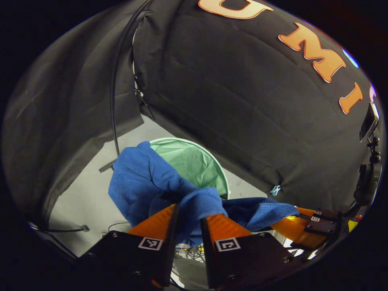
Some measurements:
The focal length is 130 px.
The estimated depth of the spot at 292,169 from the camera is 29.2 inches.
When the spot at 163,132 and the spot at 263,149 are compared by camera distance, the farther is the spot at 163,132.
As the crow flies, the spot at 83,144 to the spot at 106,113 is 9.5 inches.
From where the picture was taken, the spot at 123,59 is about 16.7 inches away.
The depth at the spot at 106,113 is 21.9 inches.
Between the spot at 123,59 and the spot at 251,194, the distance is 54.6 inches.
